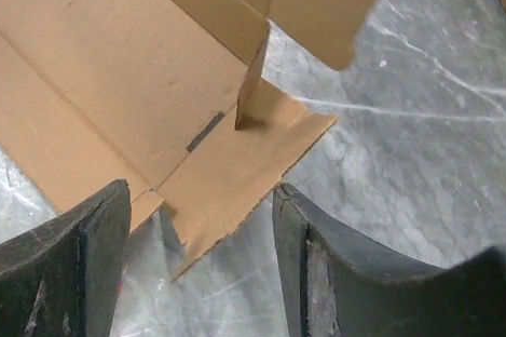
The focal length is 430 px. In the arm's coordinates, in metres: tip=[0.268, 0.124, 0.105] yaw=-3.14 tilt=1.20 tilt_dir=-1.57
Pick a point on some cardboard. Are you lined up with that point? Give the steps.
Cardboard: at (93, 15)
Going straight down, the gripper lands at: (210, 217)
Error right in the picture ≈ -0.076 m
Error up in the picture ≈ 0.129 m
Picture right, in the arm's axes = (cos(yaw), sin(yaw)) = (cos(-3.14), sin(-3.14)) = (-1.000, -0.002)
Picture up, in the arm's axes = (-sin(yaw), cos(yaw)) = (0.002, -1.000)
Move = error right × picture right + error up × picture up = -0.076 × (-1.000, -0.002) + 0.129 × (0.002, -1.000) = (0.076, -0.129) m
Target = tip + move = (0.268, 0.124) + (0.076, -0.129) = (0.344, -0.005) m
Distance to move = √(0.076² + (-0.129)²) = 0.150 m
Lined up (within 0.02 m)? 0.150 ≥ 0.02, so no
